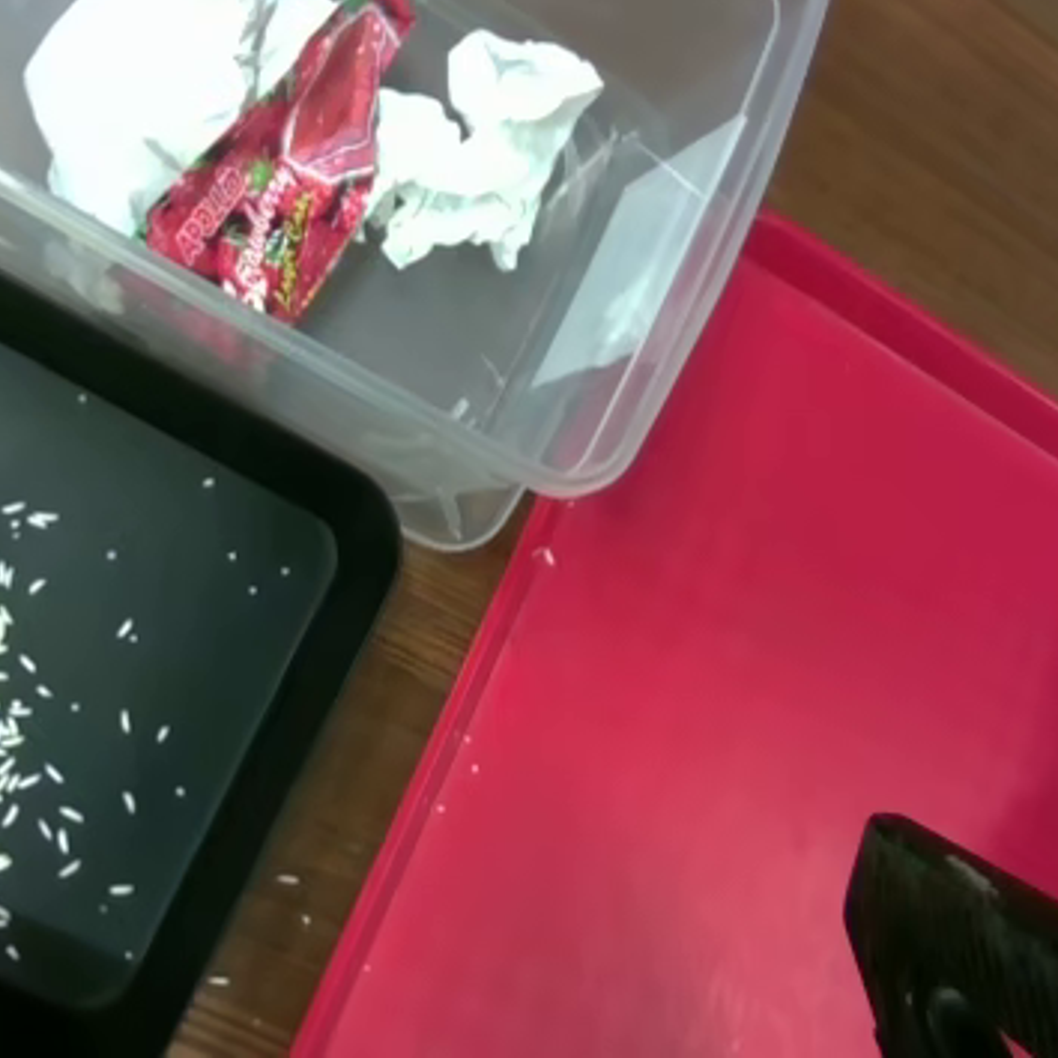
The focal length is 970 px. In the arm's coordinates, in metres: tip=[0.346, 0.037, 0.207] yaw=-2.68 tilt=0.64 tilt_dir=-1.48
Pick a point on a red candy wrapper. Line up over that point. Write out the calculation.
Red candy wrapper: at (300, 174)
Spot straight below the gripper: (205, 717)
Error right in the image ≈ 0.021 m
Error up in the image ≈ 0.168 m
Image right, in the arm's axes = (cos(yaw), sin(yaw)) = (cos(-2.68), sin(-2.68)) = (-0.895, -0.445)
Image up, in the arm's axes = (-sin(yaw), cos(yaw)) = (0.445, -0.895)
Move = error right × image right + error up × image up = 0.021 × (-0.895, -0.445) + 0.168 × (0.445, -0.895) = (0.056, -0.160) m
Target = tip + move = (0.346, 0.037) + (0.056, -0.160) = (0.402, -0.123) m
Distance to move = √(0.056² + (-0.160)²) = 0.170 m
Lined up already (within 0.02 m)? 0.170 ≥ 0.02, so no
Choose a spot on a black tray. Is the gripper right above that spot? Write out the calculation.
Black tray: at (180, 641)
Spot straight below the gripper: (205, 717)
Error right in the image ≈ -0.009 m
Error up in the image ≈ 0.023 m
Image right, in the arm's axes = (cos(yaw), sin(yaw)) = (cos(-2.68), sin(-2.68)) = (-0.895, -0.445)
Image up, in the arm's axes = (-sin(yaw), cos(yaw)) = (0.445, -0.895)
Move = error right × image right + error up × image up = -0.009 × (-0.895, -0.445) + 0.023 × (0.445, -0.895) = (0.018, -0.017) m
Target = tip + move = (0.346, 0.037) + (0.018, -0.017) = (0.364, 0.020) m
Distance to move = √(0.018² + (-0.017)²) = 0.025 m
Lined up (within 0.02 m)? 0.025 ≥ 0.02, so no
